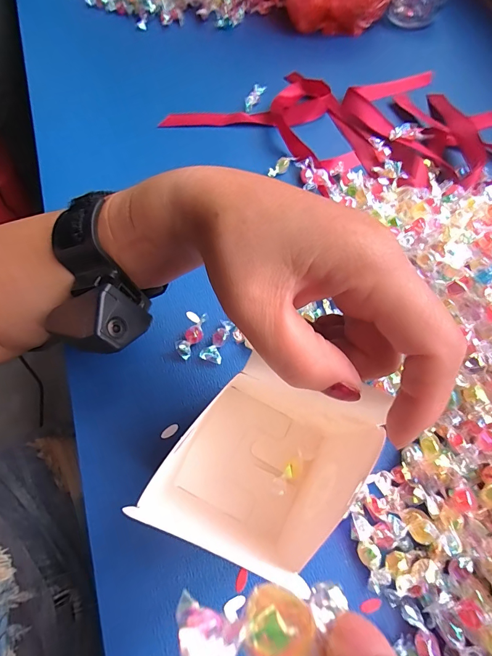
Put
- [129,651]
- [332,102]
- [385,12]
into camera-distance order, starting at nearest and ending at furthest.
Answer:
[129,651], [332,102], [385,12]

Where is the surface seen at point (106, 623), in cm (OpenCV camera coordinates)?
(-8.7, 18.4, 22.0)

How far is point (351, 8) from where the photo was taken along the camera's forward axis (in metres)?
0.44

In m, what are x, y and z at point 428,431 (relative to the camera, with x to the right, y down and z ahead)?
(0.131, 0.074, 0.253)

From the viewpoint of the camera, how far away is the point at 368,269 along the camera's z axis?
122 millimetres

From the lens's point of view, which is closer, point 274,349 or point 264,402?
point 274,349

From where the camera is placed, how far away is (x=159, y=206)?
0.17m

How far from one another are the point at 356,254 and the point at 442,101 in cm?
41.9

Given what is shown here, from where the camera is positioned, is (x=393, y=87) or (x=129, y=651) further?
(x=393, y=87)

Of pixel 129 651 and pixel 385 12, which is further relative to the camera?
pixel 385 12

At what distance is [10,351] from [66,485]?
23.6 centimetres

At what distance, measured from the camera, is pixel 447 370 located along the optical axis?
12.2 centimetres

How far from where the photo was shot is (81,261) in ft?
0.68

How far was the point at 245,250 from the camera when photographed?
13.6 cm

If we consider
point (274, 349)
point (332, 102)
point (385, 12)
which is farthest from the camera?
point (385, 12)

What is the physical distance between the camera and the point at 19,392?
1.12 meters

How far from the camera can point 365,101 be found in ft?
1.36

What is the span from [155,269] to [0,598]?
22.7cm

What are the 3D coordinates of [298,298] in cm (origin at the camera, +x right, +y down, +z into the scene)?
(2.1, -1.2, 14.2)

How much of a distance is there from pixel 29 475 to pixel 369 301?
47.2 cm

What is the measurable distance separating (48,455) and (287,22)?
0.65 m

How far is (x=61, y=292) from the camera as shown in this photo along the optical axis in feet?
0.73

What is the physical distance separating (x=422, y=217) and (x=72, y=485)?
0.48 metres
